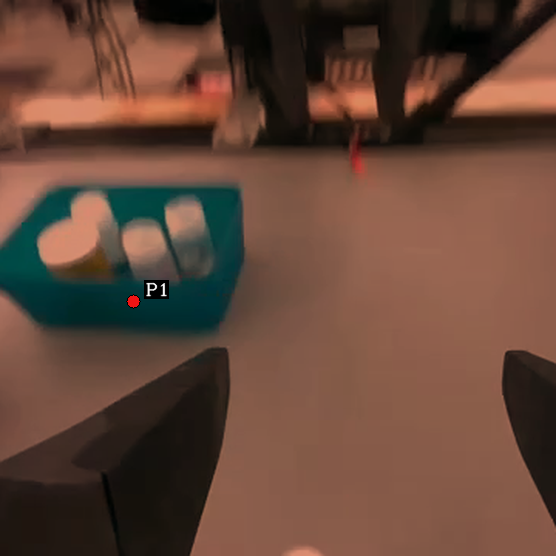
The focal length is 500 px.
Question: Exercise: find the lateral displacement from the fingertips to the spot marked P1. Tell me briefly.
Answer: From here, 15.3 cm left.

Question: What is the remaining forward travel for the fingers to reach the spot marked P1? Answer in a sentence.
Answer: That'd be 25.0 cm.

